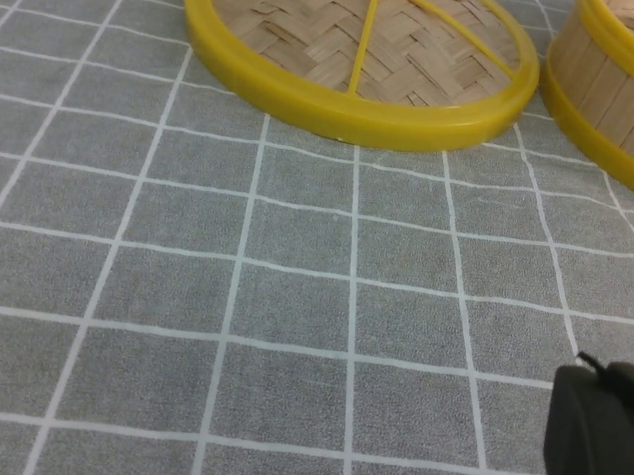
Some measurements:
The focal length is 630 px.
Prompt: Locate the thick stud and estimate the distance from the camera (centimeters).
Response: I don't see a thick stud.

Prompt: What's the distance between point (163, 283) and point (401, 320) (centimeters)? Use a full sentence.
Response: The segment joining point (163, 283) and point (401, 320) has a length of 9.7 centimetres.

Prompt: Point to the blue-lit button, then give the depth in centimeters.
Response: This image doesn't seem to have a blue-lit button in it.

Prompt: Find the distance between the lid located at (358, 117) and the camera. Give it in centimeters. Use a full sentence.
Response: The lid located at (358, 117) lies at roughly 32.7 centimetres from the camera.

